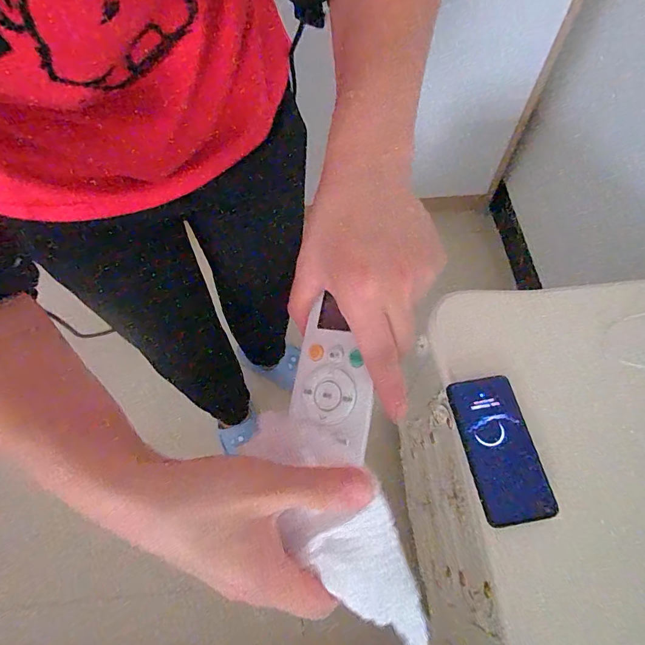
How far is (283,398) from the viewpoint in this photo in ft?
0.808

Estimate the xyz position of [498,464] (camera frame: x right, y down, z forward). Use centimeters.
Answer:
(17.9, 14.3, 42.3)

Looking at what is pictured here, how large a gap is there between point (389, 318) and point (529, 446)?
1.003 ft

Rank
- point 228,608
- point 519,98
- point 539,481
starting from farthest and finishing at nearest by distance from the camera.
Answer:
point 519,98 > point 228,608 > point 539,481

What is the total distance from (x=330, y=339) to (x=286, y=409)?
0.158 ft

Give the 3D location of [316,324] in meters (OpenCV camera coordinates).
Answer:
(-0.004, 0.001, 0.247)

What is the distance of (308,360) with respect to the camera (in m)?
0.244

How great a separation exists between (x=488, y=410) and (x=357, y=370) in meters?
0.272

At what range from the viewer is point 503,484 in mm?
416

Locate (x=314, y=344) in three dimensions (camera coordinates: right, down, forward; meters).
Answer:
(-0.004, 0.013, 0.245)

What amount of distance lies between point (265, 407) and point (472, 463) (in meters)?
0.274

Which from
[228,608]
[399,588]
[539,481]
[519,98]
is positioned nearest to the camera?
[399,588]

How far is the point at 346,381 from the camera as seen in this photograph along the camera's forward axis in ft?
0.753

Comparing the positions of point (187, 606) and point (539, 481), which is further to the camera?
point (187, 606)

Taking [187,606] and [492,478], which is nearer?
[492,478]

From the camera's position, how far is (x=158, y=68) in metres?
0.300

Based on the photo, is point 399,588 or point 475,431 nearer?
point 399,588

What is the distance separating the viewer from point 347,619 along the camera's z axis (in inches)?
26.09

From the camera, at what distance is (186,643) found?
633 mm

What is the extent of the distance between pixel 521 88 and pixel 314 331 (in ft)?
2.351

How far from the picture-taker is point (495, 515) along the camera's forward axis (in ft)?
1.331

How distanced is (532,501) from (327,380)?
30.1 cm

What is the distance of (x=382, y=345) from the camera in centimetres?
21.7
